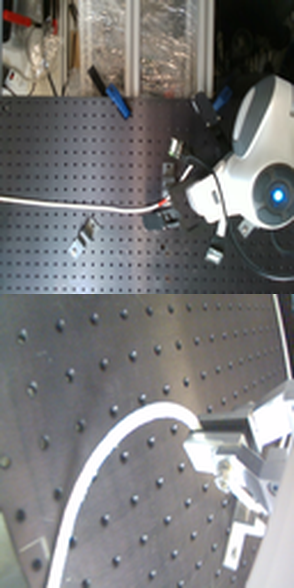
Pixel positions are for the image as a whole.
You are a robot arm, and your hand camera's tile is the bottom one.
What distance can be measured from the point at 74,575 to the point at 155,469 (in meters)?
0.086

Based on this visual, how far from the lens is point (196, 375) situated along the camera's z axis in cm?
22.4

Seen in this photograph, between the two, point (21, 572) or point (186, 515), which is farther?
point (186, 515)

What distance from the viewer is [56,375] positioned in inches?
5.66

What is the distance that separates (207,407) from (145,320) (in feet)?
0.297

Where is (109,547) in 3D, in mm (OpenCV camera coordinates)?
(-25, 57, 163)

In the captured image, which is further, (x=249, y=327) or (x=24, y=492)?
(x=249, y=327)

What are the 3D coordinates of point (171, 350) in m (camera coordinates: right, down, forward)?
(0.023, -0.059, 0.204)

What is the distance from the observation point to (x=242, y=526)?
24.6 cm

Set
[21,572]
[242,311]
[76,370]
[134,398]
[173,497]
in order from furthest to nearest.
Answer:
[242,311], [173,497], [134,398], [76,370], [21,572]

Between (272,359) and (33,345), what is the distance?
1.116ft

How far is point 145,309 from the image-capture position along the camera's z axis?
0.617ft

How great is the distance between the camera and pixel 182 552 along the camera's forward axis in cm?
20.8

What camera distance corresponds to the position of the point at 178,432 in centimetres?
20.7

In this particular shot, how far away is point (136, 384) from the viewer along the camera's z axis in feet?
0.595

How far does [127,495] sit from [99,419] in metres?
0.046

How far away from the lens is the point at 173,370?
0.673 ft
